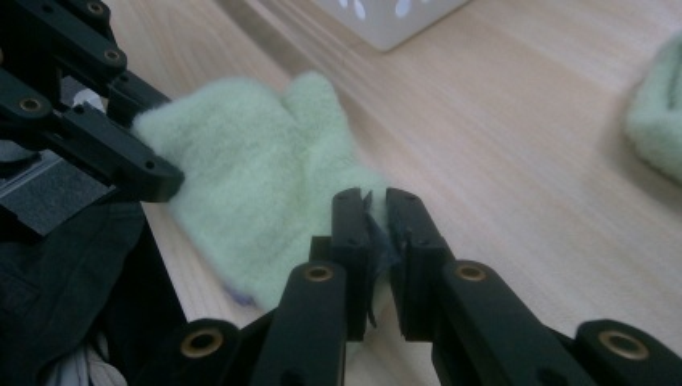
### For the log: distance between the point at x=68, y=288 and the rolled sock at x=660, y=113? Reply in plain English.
About 32.9 cm, straight-line.

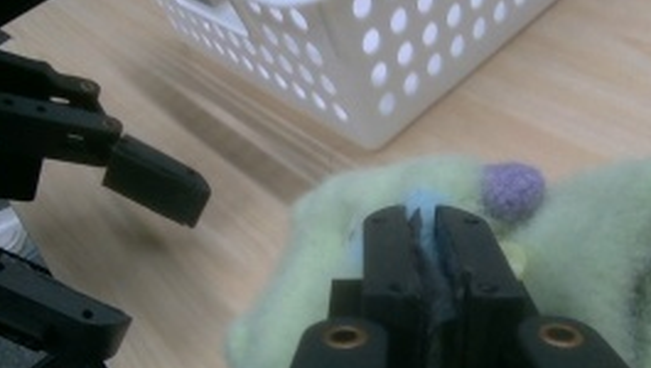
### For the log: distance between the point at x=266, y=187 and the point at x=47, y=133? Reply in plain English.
About 8.8 cm, straight-line.

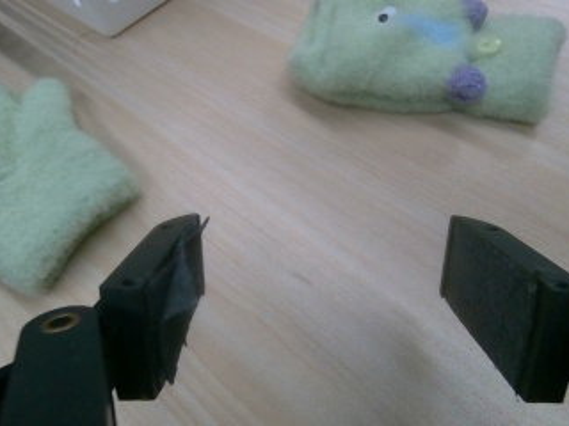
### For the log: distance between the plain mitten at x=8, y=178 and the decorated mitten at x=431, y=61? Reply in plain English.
About 17.4 cm, straight-line.

